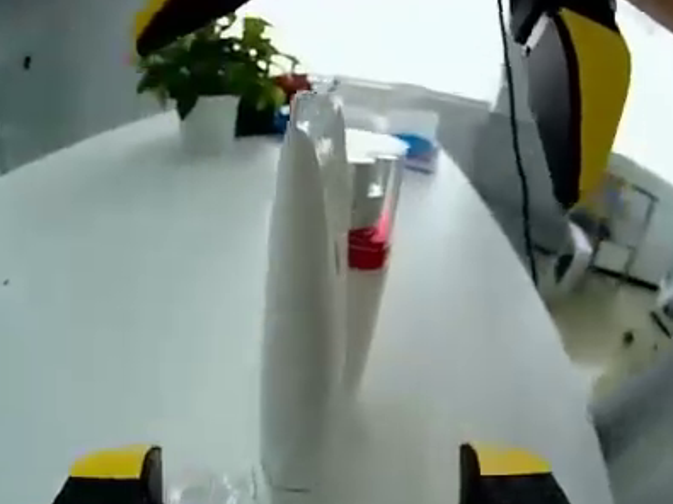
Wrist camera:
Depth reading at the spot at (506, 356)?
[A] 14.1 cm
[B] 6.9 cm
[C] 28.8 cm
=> C
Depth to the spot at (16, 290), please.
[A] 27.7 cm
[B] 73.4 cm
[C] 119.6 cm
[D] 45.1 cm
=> A
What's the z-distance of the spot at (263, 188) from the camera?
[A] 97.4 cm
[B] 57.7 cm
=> B
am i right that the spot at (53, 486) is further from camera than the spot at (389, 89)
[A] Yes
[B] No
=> B
